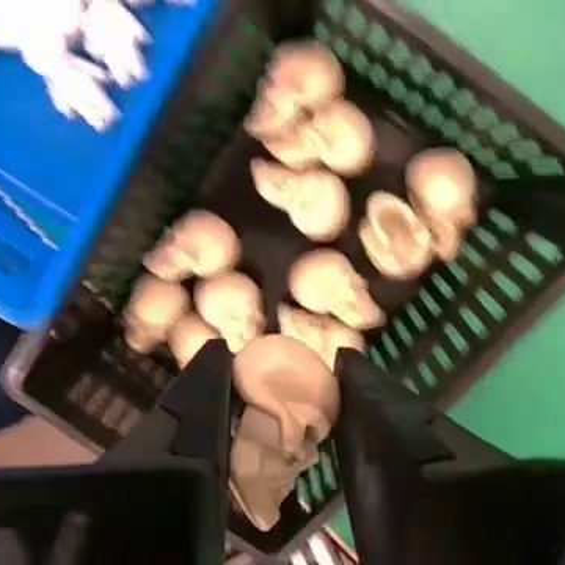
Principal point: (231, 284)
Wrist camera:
Relative to the camera, what is the 3D location of the cream skull-shaped toy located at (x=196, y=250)? Give three values in centimetres along the axes x right, y up, z forward.
Answer: (-1.2, 1.2, 17.4)
Locate the cream skull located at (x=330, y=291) in 3D relative to the camera. Output x, y, z in centimetres, where the axes are x right, y up, z forward.
Answer: (3.2, -0.2, 16.6)
